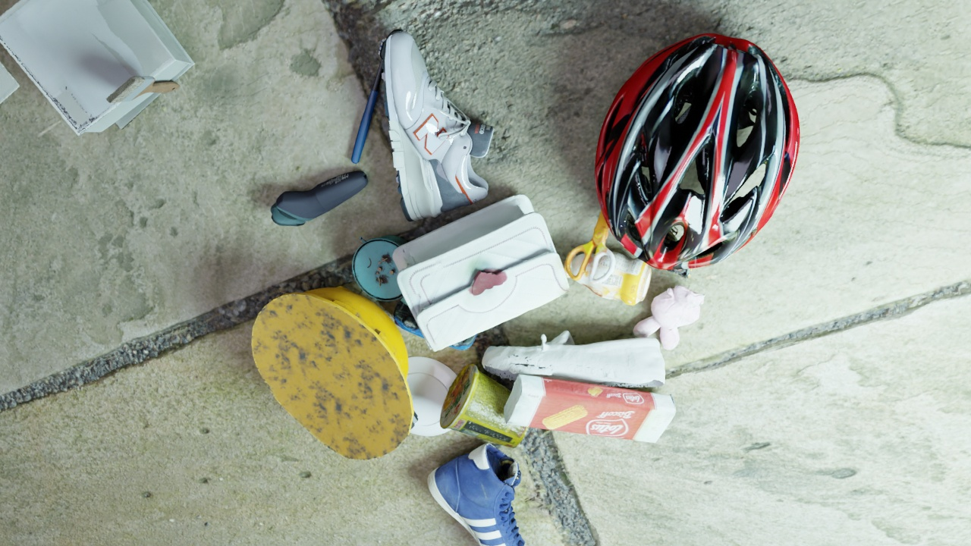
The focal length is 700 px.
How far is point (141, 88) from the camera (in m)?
0.87
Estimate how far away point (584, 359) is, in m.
0.91
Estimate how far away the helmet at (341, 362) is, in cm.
96.6
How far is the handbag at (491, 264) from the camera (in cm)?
88.6
